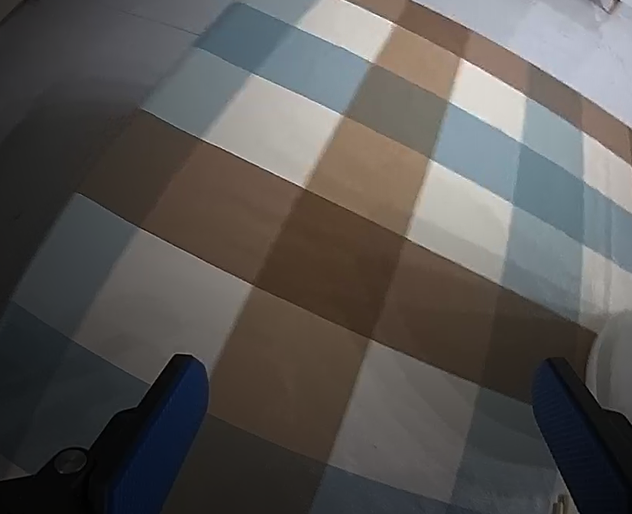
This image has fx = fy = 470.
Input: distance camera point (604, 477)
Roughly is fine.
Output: ~68 millimetres
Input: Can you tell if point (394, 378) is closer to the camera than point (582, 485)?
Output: nope
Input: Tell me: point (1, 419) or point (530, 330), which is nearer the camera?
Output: point (1, 419)
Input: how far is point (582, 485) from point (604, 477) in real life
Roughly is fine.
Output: ~10 millimetres
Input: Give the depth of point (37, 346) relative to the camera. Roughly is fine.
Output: ~180 millimetres
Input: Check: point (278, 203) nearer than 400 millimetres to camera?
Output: yep
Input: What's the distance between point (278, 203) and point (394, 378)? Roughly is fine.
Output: ~105 millimetres
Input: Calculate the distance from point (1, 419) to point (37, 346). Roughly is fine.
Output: ~38 millimetres
